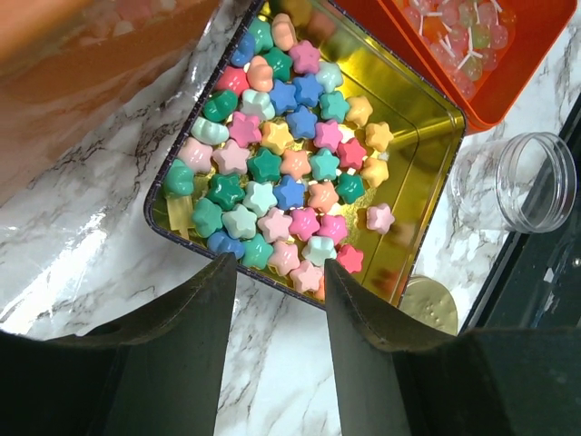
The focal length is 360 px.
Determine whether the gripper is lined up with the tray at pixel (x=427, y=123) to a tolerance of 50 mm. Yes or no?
No
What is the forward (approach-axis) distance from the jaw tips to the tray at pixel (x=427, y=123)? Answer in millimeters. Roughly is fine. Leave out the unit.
161
